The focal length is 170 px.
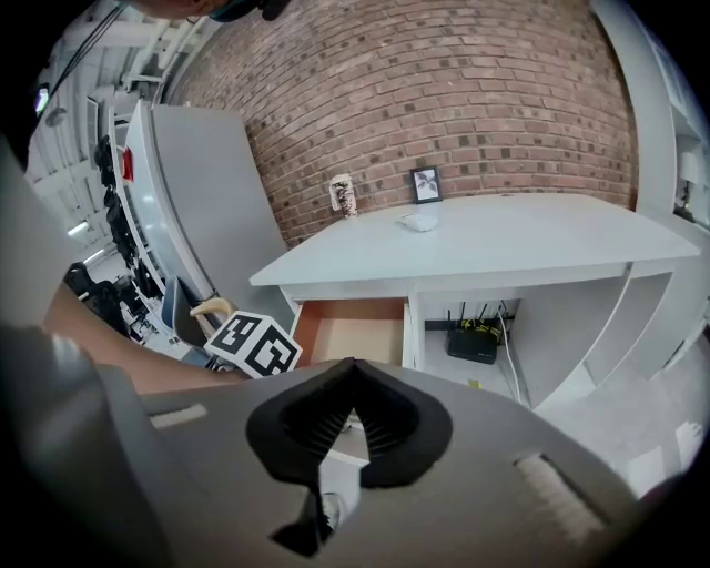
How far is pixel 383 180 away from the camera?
669 millimetres

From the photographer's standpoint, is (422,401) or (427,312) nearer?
(422,401)

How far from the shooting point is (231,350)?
142mm

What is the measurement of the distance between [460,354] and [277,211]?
1305 millimetres

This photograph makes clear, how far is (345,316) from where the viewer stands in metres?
0.490

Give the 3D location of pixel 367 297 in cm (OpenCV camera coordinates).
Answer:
(2.7, 3.2, 34.0)

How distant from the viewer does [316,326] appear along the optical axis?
0.508 metres

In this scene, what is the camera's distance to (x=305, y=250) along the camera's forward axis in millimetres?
443

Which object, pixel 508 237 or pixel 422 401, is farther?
pixel 508 237

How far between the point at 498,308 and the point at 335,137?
1156 millimetres

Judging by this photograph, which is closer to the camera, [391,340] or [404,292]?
[404,292]

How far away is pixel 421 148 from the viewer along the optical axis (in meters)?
0.549

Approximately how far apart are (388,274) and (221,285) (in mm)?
690

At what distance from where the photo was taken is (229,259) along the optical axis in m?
0.617

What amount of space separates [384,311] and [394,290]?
124mm

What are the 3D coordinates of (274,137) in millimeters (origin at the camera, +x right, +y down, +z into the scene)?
(-419, -761, 666)

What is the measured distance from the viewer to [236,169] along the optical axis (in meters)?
0.615

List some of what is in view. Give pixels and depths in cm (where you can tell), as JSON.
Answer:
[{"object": "desk", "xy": [523, 251]}, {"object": "brick wall", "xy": [444, 101]}, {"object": "small jar", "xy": [344, 194], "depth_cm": 64.7}]
